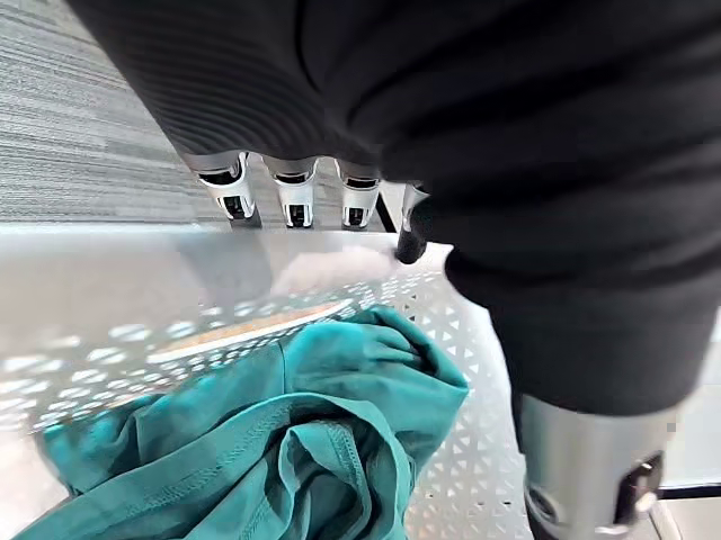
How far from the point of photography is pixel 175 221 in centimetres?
66.3

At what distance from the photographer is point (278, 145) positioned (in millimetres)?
85

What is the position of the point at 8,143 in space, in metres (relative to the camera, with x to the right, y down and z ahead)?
(-0.569, -0.217, 0.525)

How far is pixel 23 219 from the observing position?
51.3 cm

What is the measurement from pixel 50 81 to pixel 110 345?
817mm

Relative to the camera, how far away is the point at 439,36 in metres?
0.044

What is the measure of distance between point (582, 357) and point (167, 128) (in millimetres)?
100

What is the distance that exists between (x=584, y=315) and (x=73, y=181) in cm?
76.3

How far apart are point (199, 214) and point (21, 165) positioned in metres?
0.266

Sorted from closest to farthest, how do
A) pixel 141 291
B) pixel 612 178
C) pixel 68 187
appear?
1. pixel 612 178
2. pixel 141 291
3. pixel 68 187

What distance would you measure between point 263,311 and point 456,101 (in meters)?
0.079

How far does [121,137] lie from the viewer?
0.643m

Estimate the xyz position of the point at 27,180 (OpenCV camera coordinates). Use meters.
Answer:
(-0.539, -0.158, 0.530)

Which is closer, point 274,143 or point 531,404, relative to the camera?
point 531,404

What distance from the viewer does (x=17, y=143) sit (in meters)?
0.533

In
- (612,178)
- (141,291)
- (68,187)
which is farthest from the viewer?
(68,187)

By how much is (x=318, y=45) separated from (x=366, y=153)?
46 millimetres

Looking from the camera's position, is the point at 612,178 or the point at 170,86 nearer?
the point at 612,178

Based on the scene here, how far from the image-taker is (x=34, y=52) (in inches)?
23.09

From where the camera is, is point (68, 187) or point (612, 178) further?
point (68, 187)

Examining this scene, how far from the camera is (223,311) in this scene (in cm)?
8.5

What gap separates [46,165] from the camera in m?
0.553

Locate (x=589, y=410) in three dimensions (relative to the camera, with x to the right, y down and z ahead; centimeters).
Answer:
(3.6, 2.1, 5.6)
